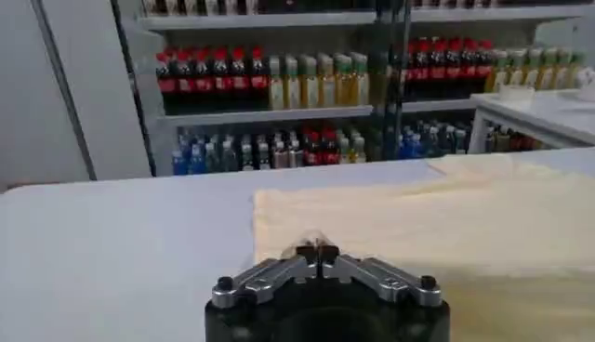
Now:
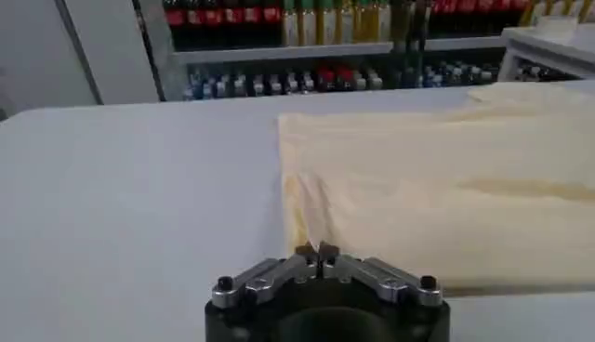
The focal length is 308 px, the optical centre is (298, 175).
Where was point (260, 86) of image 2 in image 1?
[248, 147]
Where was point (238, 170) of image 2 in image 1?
[223, 254]
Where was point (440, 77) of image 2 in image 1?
[418, 135]
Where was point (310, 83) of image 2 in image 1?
[296, 143]
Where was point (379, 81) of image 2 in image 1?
[361, 140]
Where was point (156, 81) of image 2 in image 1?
[146, 145]
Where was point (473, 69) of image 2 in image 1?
[448, 128]
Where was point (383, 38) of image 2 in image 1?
[363, 102]
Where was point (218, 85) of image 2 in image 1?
[207, 146]
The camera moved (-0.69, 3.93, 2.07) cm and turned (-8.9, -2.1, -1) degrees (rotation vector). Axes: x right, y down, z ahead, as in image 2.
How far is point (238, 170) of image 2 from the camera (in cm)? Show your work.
Match in image 1: (223, 254)
Lens distortion: small
Without the rotation = (223, 254) rotated by (8.9, 2.1, 1) degrees = (236, 203)
Parallax in y = 203 - 170 = 33 px
Pixels from centre = 203 - 175 = 28 px
Depth = (focal length * move down - pixels from centre * move ahead) / parallax = (308 * 3.93 - 28 * 2.07) / 33 = (1210.44 - 57.96) / 33 = 1152.48 / 33 = 34.9 cm
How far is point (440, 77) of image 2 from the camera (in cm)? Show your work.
Match in image 1: (418, 135)
Lens distortion: small
Without the rotation = (418, 135) rotated by (8.9, 2.1, 1) degrees = (437, 86)
Parallax in y = 86 - 77 = 9 px, too small to triangulate
Depth by eye ≈ 131.9 cm
